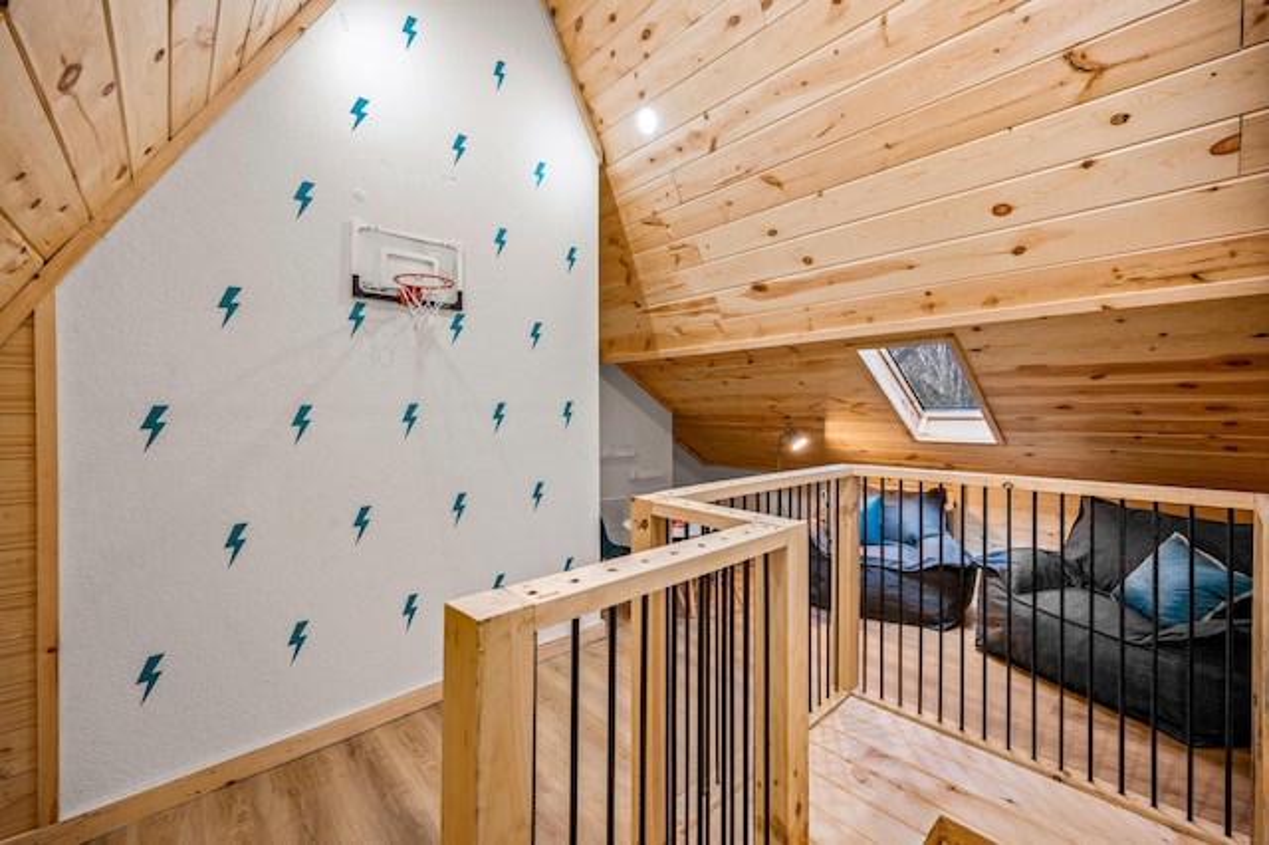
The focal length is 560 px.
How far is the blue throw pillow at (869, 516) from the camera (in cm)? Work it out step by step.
Endpoints: (871, 495), (871, 545)
Actual size ~ 33.7 cm
Size in pixels = 545 - 495 = 50 px
Distance = focal length * actual size / size in pixels = 560 * 33.7 / 50 = 377.4 cm
